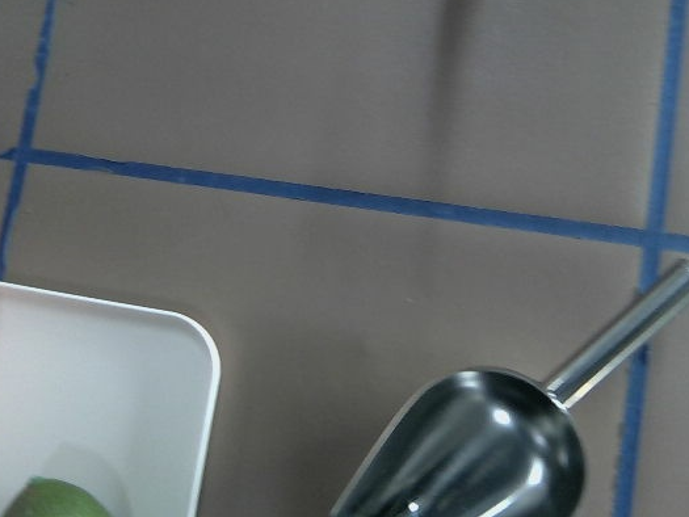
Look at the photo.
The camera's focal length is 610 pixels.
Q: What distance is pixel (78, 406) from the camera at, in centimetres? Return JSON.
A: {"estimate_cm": 38.4}
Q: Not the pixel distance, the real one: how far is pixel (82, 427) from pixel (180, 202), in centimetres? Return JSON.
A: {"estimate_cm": 15.3}
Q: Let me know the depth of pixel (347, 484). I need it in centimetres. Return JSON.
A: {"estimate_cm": 35.9}
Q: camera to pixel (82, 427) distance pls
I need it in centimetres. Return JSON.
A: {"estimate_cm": 38.2}
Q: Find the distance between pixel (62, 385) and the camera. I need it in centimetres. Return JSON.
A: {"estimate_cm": 38.7}
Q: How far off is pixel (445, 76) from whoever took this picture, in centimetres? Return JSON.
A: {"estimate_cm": 37.7}
